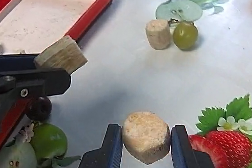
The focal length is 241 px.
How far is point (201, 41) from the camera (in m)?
0.25
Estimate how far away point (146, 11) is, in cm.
30.9
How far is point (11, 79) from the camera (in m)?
0.12
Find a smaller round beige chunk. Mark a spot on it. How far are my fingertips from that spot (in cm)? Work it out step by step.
Where the fingertips would meet: at (146, 136), depth ≈ 12.9 cm
Smaller round beige chunk: at (146, 140), depth ≈ 11.1 cm
Forward = object depth − fingertip depth = 11.1 − 12.9 = -1.8 cm
Right of the fingertips ≈ 0.0 cm
Down from the fingertips ≈ -0.3 cm
Distance = √(forward² + right² + down²) = √((-1.8)² + 0.0² + (-0.3)²) = 1.8 cm
